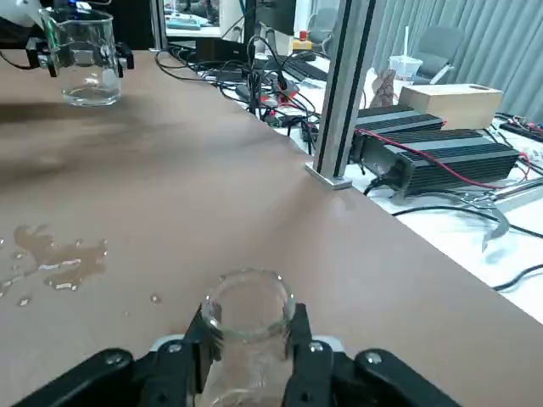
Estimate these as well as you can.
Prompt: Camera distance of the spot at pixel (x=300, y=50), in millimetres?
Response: 1636 mm

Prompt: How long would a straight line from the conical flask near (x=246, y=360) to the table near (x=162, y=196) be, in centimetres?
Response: 35.0 cm

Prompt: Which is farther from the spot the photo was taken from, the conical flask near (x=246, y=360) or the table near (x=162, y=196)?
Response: the table

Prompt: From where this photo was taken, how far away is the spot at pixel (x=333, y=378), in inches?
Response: 3.6 in

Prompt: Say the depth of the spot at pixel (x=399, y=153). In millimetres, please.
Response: 517 mm

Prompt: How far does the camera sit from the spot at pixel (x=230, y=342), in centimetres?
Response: 12.9 cm

